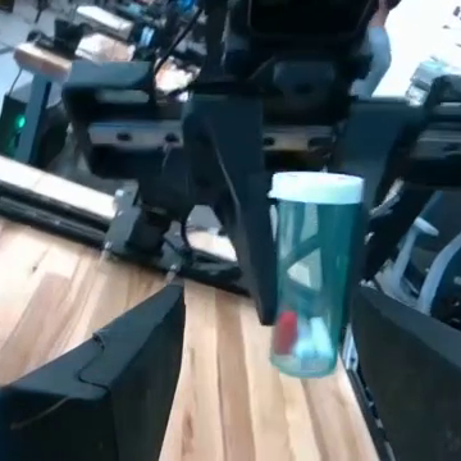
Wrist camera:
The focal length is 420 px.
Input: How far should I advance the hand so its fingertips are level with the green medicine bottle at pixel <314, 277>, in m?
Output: Approximately 0.015m.
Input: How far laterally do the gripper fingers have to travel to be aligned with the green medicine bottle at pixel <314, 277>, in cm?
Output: Roughly 1.3cm right for the green medicine bottle at pixel <314, 277>.
